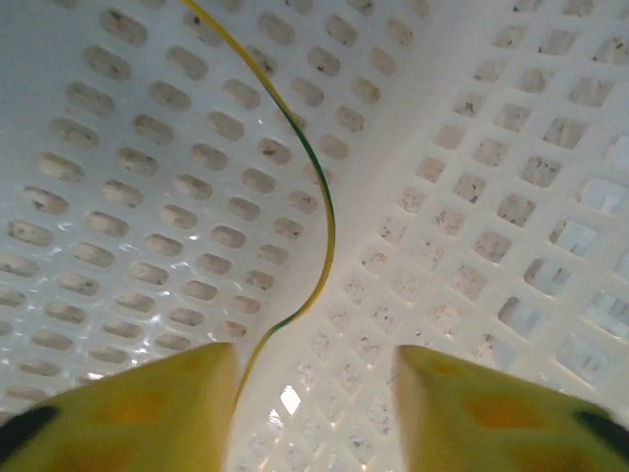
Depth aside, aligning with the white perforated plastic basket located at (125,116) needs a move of 1.9 in left and 1.8 in up.
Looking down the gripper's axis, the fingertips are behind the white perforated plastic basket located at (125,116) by 1.6 in.
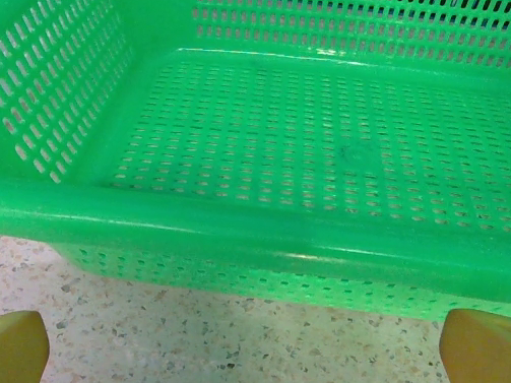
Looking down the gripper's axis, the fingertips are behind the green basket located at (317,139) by 6.5 in.
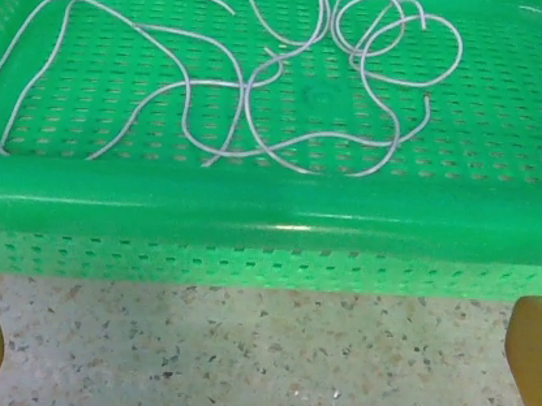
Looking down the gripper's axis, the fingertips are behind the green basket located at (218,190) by 0.3 in.
